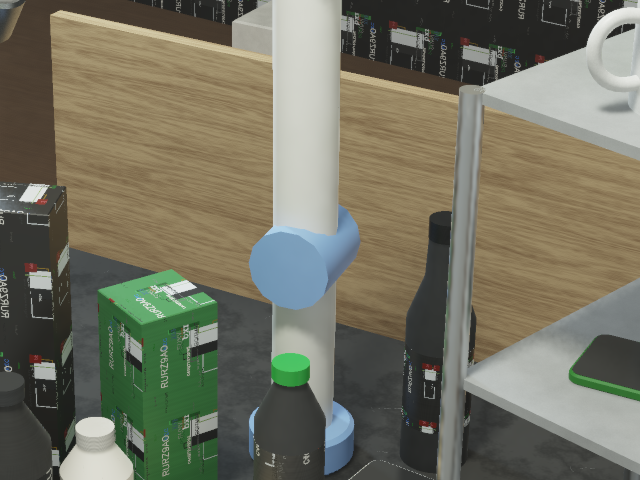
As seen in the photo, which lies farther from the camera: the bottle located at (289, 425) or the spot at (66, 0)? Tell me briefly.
The spot at (66, 0) is further away.
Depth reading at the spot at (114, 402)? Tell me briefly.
Close to 151 cm.
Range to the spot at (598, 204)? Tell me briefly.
Estimated at 183 cm.
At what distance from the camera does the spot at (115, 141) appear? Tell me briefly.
Depth: 210 cm.
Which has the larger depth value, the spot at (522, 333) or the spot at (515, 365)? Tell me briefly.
The farther one is the spot at (522, 333).
